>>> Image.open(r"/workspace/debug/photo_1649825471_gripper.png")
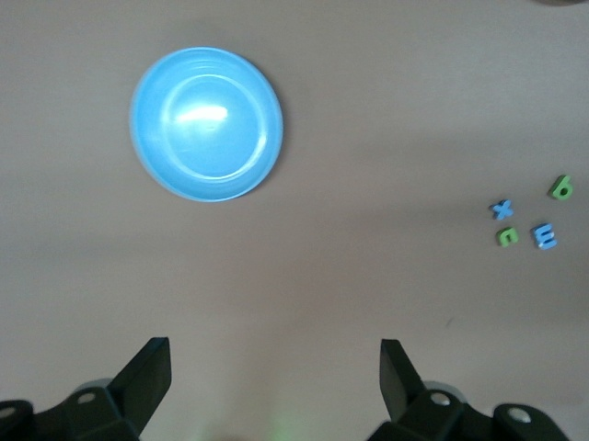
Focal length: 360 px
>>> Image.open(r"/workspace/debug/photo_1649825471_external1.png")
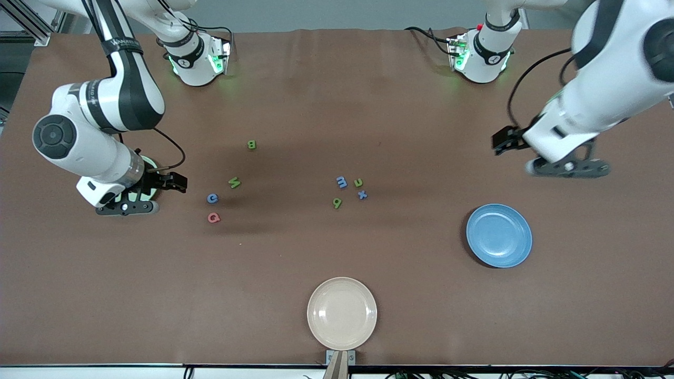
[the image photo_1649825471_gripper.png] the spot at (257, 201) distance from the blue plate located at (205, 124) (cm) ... 12.9
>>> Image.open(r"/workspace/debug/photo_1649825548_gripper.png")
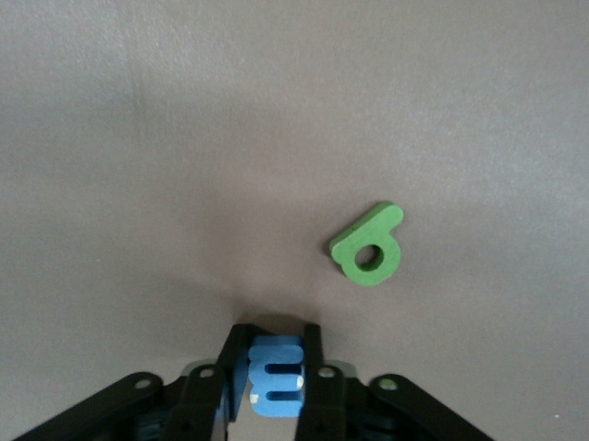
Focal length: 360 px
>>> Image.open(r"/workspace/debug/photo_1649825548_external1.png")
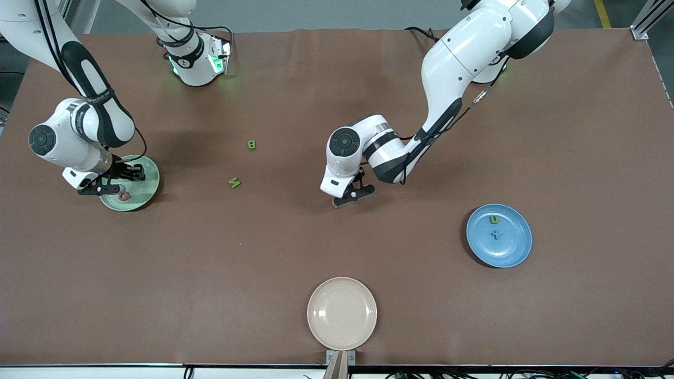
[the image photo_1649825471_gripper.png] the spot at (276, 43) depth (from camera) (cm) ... 46.5
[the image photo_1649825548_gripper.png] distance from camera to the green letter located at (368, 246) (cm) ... 14.4
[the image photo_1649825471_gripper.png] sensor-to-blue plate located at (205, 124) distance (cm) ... 48.9
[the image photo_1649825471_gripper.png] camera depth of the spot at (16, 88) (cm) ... 48.6
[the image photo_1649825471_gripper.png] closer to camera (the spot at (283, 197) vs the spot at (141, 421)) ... spot at (141, 421)
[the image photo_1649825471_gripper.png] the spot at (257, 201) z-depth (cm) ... 52.4
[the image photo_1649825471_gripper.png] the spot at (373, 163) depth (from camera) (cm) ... 50.6
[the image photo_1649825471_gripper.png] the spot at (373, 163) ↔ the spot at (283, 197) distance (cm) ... 13.6
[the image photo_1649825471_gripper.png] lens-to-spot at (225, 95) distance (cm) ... 47.6
